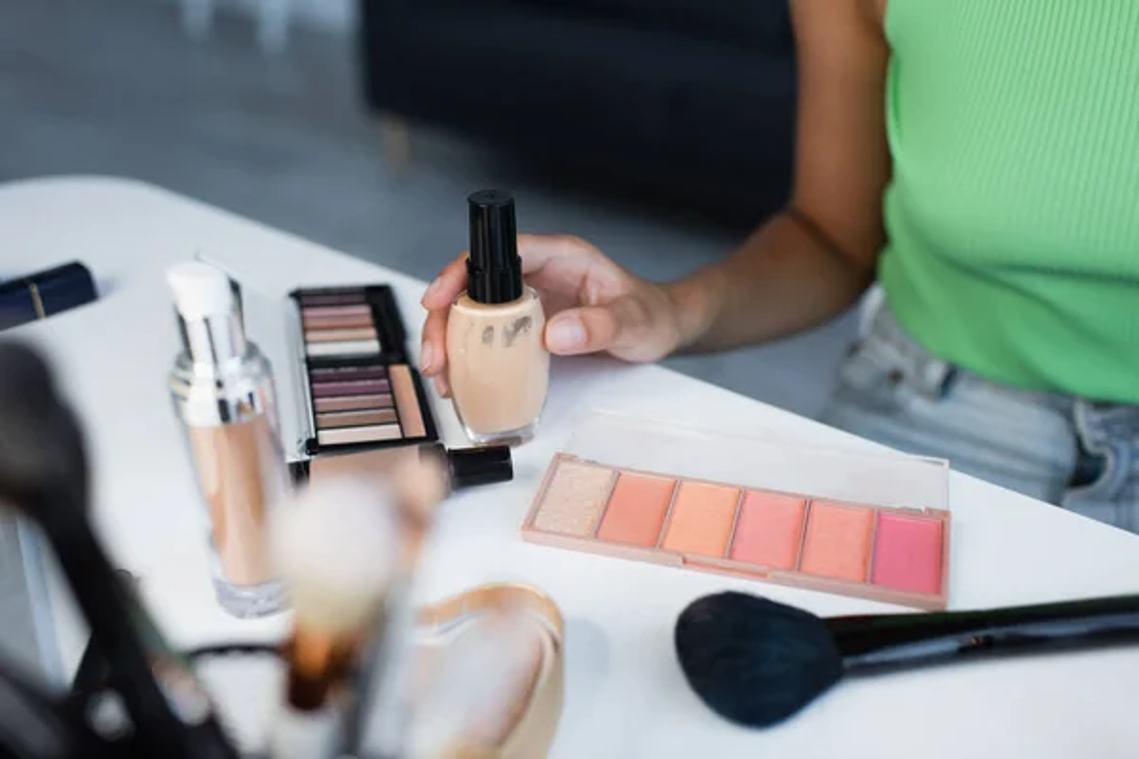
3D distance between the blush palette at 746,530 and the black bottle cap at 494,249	0.157 m
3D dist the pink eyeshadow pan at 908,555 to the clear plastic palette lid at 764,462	0.082 m
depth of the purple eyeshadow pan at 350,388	0.793 m
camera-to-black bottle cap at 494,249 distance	0.734 m
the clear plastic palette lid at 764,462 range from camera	0.747 m
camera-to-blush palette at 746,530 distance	0.702 m
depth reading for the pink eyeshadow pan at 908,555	0.693 m
